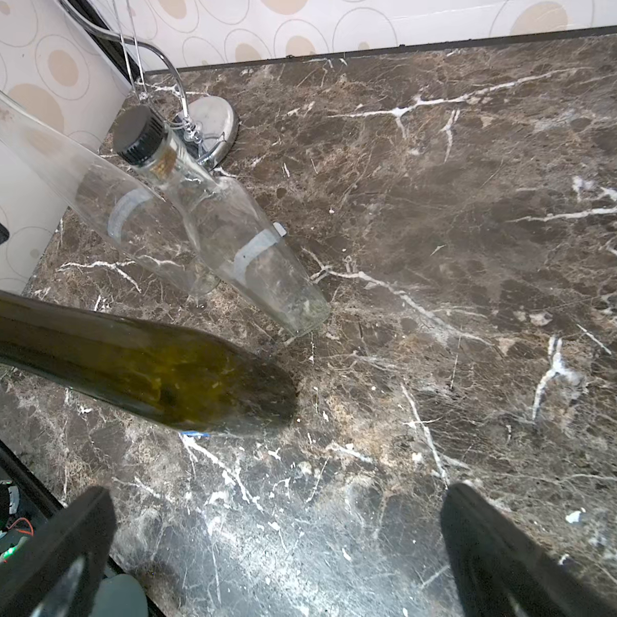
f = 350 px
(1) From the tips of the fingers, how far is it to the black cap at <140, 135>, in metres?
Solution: 0.169 m.
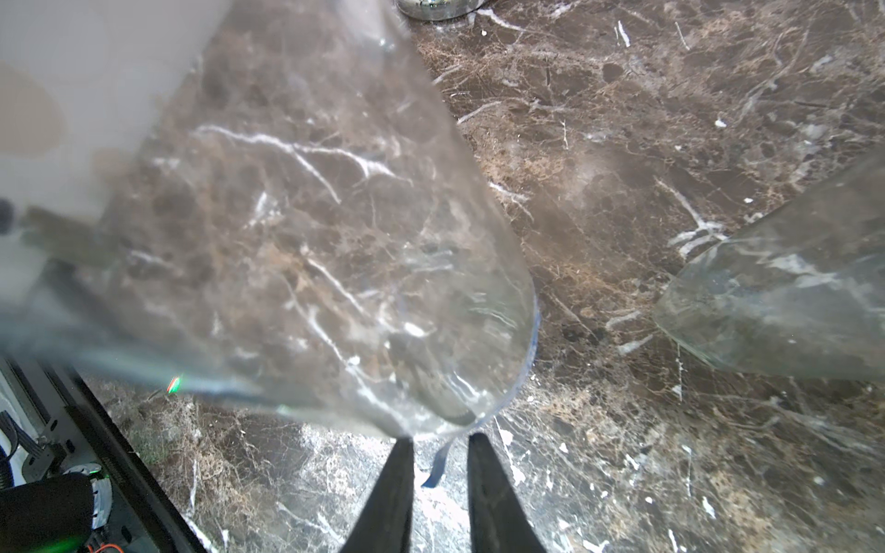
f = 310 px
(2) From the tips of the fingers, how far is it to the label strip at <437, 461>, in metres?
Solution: 0.145 m.
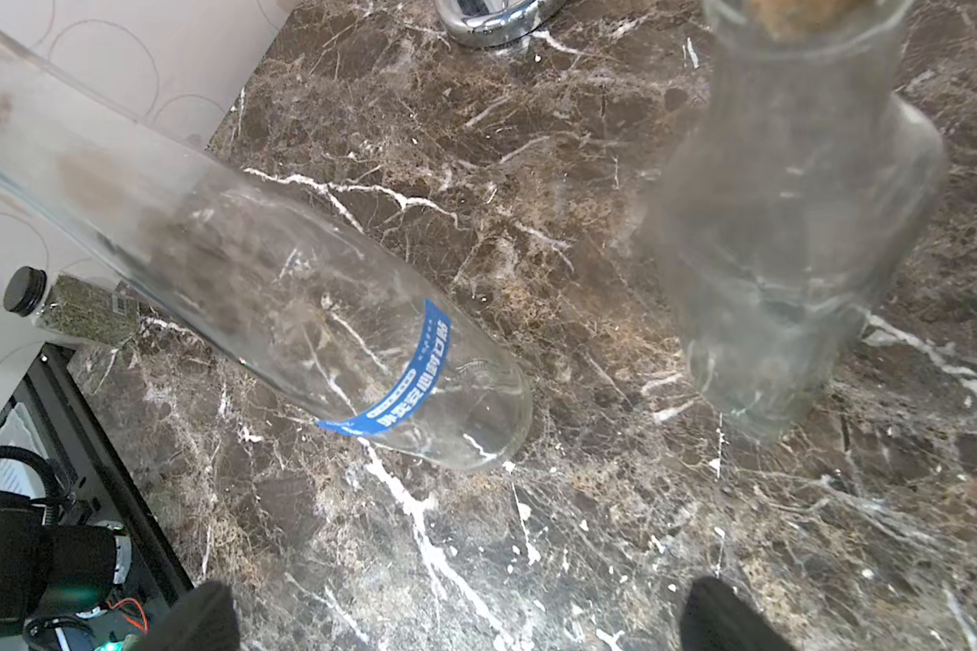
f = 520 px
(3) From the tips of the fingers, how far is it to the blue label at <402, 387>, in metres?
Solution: 0.103 m.
